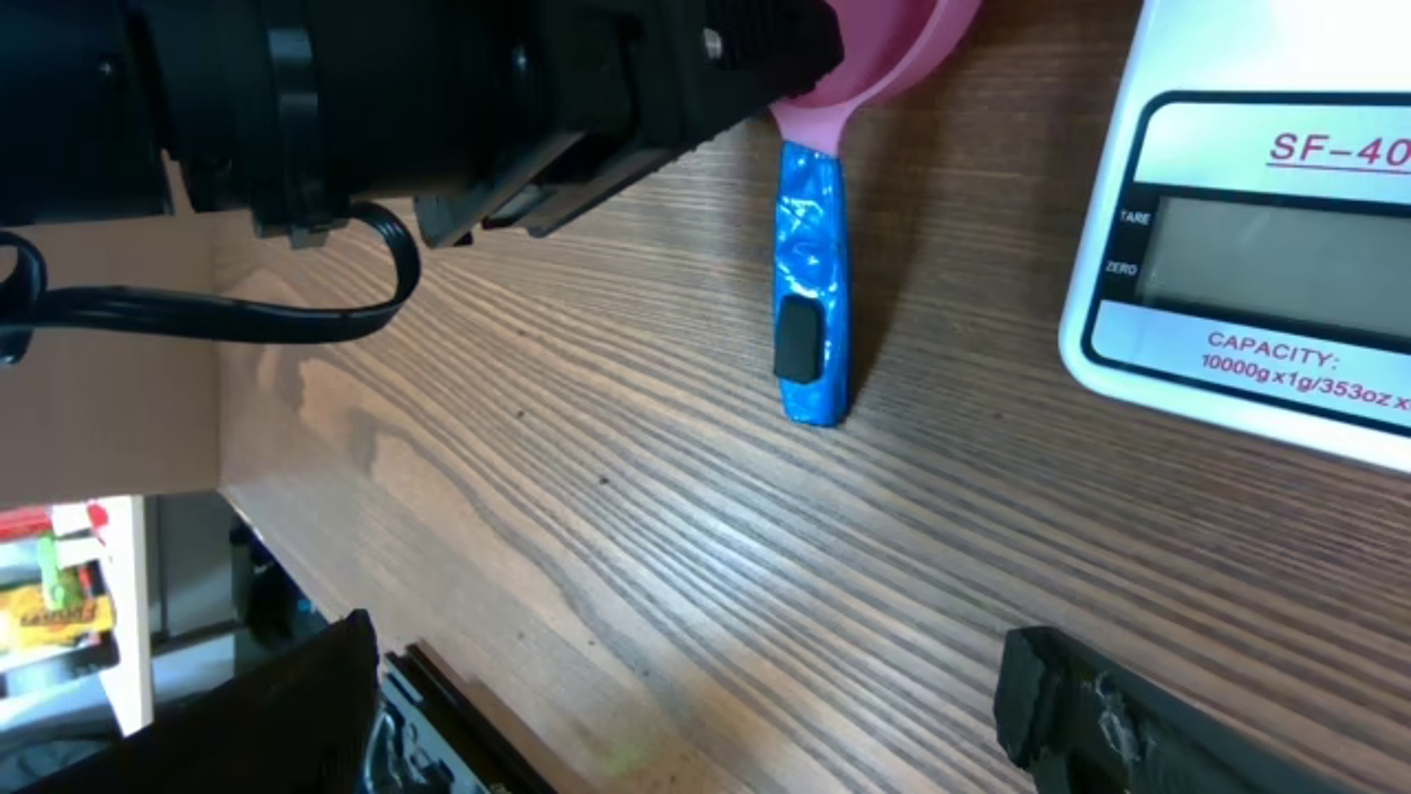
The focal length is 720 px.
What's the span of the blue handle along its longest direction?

7.7 centimetres

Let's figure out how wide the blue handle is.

2.1 centimetres

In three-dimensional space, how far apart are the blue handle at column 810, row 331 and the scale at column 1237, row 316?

9.9 centimetres

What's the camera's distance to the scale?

13.8 centimetres

